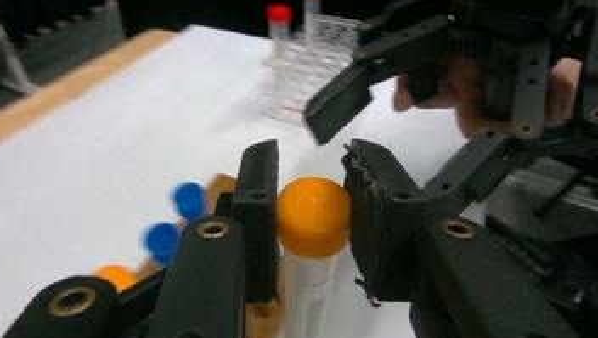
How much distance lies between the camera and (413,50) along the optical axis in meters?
0.19

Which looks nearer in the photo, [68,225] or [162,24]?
[68,225]

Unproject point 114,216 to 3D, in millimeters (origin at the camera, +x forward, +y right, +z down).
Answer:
(326, -167, 43)

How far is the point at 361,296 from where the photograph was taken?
0.917 ft

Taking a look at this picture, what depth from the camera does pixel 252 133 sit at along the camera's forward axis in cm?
42.4

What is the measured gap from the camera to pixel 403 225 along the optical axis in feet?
0.23

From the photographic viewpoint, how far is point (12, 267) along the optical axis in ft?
0.93

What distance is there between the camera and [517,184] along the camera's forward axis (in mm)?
1302

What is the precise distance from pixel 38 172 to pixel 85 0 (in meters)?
2.40

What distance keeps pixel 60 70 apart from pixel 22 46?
421 millimetres

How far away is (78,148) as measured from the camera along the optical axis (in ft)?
1.29

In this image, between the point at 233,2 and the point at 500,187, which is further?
the point at 500,187

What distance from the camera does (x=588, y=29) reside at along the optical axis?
158mm

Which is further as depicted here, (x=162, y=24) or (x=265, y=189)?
(x=162, y=24)

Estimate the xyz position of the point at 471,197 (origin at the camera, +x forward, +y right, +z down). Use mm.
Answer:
(147, 67, 11)

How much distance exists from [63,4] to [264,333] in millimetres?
2567

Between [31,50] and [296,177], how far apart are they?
7.402 ft

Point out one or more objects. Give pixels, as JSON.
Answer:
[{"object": "clear tube", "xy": [304, 296]}]
